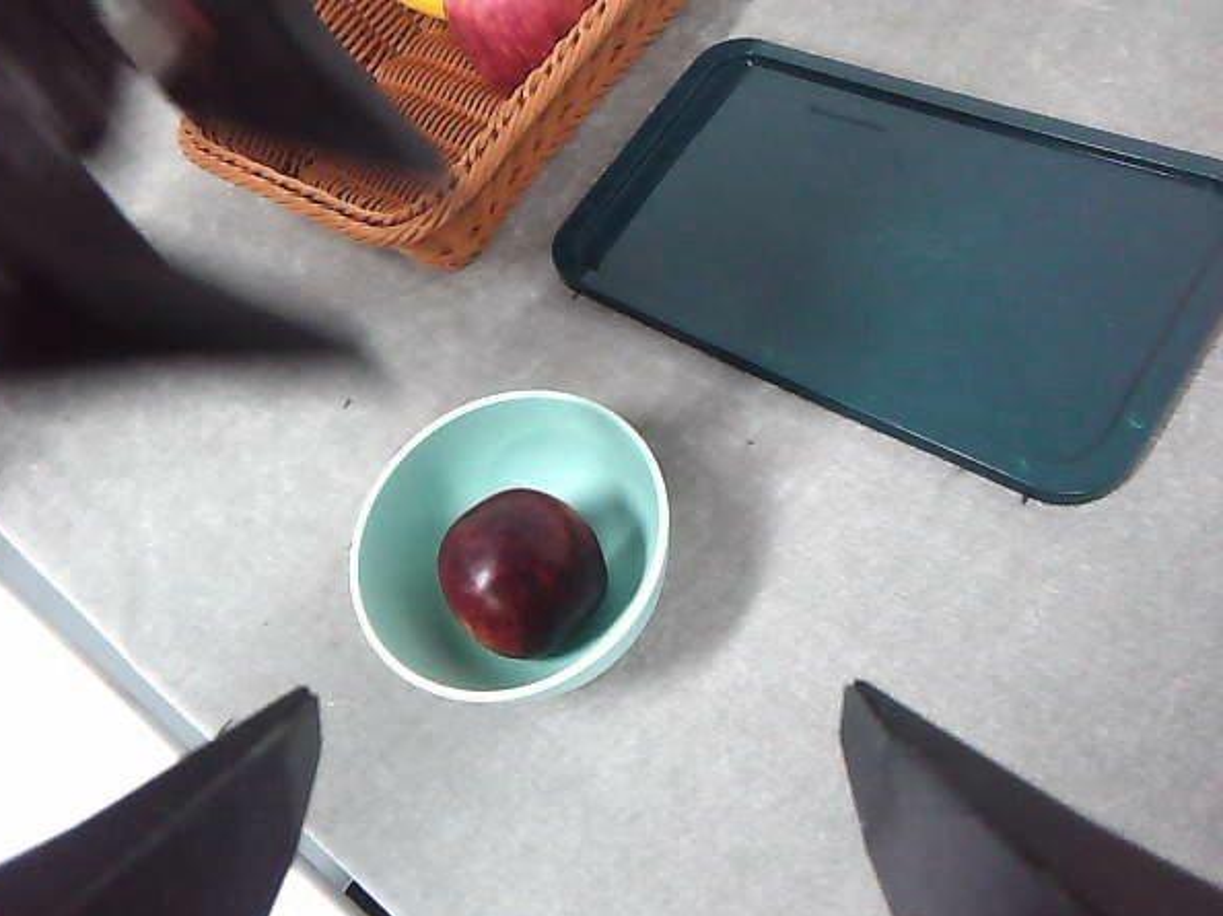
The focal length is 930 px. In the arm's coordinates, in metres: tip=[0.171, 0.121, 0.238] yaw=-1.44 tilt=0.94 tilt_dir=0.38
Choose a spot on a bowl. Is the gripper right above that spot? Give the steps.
Bowl: pixel (505, 441)
Spot straight below the gripper: (789, 908)
Offset right in the image ≈ -0.090 m
Offset up in the image ≈ 0.172 m
Image right, in the arm's axes = (cos(yaw), sin(yaw)) = (cos(-1.44), sin(-1.44)) = (0.130, -0.991)
Image up, in the arm's axes = (-sin(yaw), cos(yaw)) = (0.991, 0.130)
Move = offset right * image right + offset up * image up = -0.090 * (0.130, -0.991) + 0.172 * (0.991, 0.130) = (0.159, 0.112) m
New position = tip + move = (0.171, 0.121) + (0.159, 0.112) = (0.330, 0.233) m
Distance to move = sqrt(0.159^2 + 0.112^2) = 0.194 m
Lined up (within 0.02 m)? 0.194 >= 0.02, so no
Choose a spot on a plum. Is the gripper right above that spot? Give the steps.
Plum: pixel (519, 571)
Spot straight below the gripper: (789, 908)
Offset right in the image ≈ -0.073 m
Offset up in the image ≈ 0.102 m
Image right, in the arm's axes = (cos(yaw), sin(yaw)) = (cos(-1.44), sin(-1.44)) = (0.130, -0.991)
Image up, in the arm's axes = (-sin(yaw), cos(yaw)) = (0.991, 0.130)
Move = offset right * image right + offset up * image up = -0.073 * (0.130, -0.991) + 0.102 * (0.991, 0.130) = (0.092, 0.086) m
New position = tip + move = (0.171, 0.121) + (0.092, 0.086) = (0.263, 0.207) m
Distance to move = sqrt(0.092^2 + 0.086^2) = 0.126 m
Lined up (within 0.02 m)? 0.126 >= 0.02, so no
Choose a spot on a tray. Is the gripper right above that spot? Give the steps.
Tray: pixel (894, 248)
Spot straight below the gripper: (789, 908)
Offset right in the image ≈ 0.074 m
Offset up in the image ≈ 0.257 m
Image right, in the arm's axes = (cos(yaw), sin(yaw)) = (cos(-1.44), sin(-1.44)) = (0.130, -0.991)
Image up, in the arm's axes = (-sin(yaw), cos(yaw)) = (0.991, 0.130)
Move = offset right * image right + offset up * image up = 0.074 * (0.130, -0.991) + 0.257 * (0.991, 0.130) = (0.264, -0.040) m
New position = tip + move = (0.171, 0.121) + (0.264, -0.040) = (0.435, 0.081) m
Distance to move = sqrt(0.264^2 + (-0.040)^2) = 0.267 m
Lined up (within 0.02 m)? 0.267 >= 0.02, so no
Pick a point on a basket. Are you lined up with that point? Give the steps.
Basket: pixel (491, 180)
Spot straight below the gripper: (789, 908)
Offset right in the image ≈ -0.097 m
Offset up in the image ≈ 0.307 m
Image right, in the arm's axes = (cos(yaw), sin(yaw)) = (cos(-1.44), sin(-1.44)) = (0.130, -0.991)
Image up, in the arm's axes = (-sin(yaw), cos(yaw)) = (0.991, 0.130)
Move = offset right * image right + offset up * image up = -0.097 * (0.130, -0.991) + 0.307 * (0.991, 0.130) = (0.292, 0.136) m
New position = tip + move = (0.171, 0.121) + (0.292, 0.136) = (0.463, 0.257) m
Distance to move = sqrt(0.292^2 + 0.136^2) = 0.322 m
Lined up (within 0.02 m)? 0.322 >= 0.02, so no
